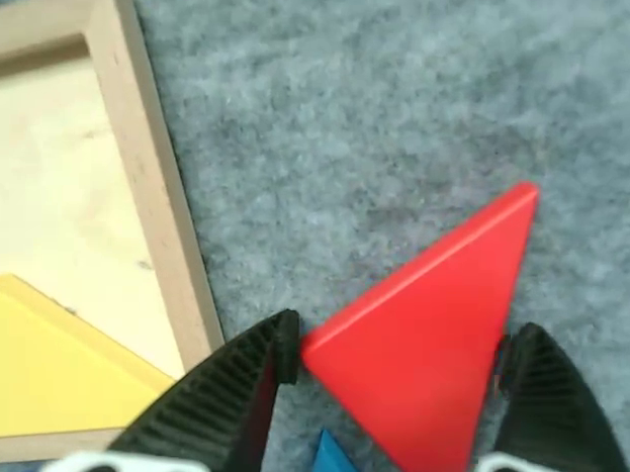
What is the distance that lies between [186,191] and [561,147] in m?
0.092

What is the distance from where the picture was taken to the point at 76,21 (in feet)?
0.344

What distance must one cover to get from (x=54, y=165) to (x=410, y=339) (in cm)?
10.1

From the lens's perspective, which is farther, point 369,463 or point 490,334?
point 369,463

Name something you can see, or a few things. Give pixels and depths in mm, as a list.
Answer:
- red triangle (428,318): 107 mm

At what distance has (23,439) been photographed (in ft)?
0.458

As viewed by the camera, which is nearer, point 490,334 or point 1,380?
point 490,334

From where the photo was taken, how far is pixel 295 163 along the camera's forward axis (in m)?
0.113

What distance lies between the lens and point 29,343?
0.422 feet

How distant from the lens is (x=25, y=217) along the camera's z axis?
12.7 cm

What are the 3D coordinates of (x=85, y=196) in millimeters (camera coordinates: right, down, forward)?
(-60, -10, 122)

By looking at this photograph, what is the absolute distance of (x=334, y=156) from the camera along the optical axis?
0.365 ft

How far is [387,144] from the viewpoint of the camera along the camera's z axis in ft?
0.355

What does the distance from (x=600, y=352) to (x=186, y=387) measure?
0.330 feet

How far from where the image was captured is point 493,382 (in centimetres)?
11.7

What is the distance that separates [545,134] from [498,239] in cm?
2.6

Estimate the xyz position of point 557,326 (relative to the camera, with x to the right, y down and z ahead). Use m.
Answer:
(0.061, 0.023, 0.114)
